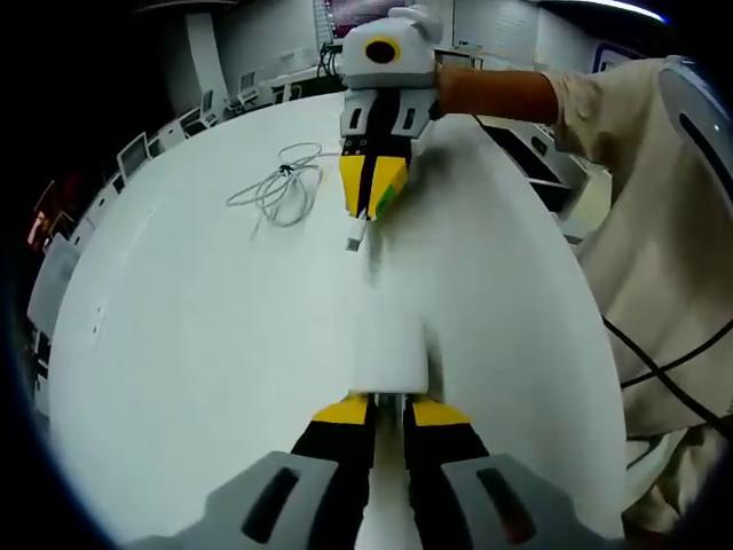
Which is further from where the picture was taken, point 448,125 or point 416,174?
point 448,125

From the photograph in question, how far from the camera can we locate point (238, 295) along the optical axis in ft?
0.557

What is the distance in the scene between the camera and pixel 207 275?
0.183m

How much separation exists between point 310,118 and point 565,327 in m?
0.522

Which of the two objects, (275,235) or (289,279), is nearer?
(289,279)

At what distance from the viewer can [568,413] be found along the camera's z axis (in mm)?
110

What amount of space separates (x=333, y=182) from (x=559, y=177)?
0.510 metres

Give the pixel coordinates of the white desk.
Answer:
[172, 344]

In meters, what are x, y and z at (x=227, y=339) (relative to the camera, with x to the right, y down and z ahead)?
(-0.117, 0.042, 0.149)

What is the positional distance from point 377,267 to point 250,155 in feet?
1.073

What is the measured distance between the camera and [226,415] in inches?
4.69

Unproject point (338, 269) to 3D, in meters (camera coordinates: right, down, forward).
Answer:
(-0.035, -0.010, 0.179)

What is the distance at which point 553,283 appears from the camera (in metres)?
0.164

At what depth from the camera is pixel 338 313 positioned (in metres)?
0.160

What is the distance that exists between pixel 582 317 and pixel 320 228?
9.32 inches

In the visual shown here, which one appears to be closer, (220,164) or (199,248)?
(199,248)

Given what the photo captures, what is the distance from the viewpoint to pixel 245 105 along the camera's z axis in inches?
103.05

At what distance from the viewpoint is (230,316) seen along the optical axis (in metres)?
0.159
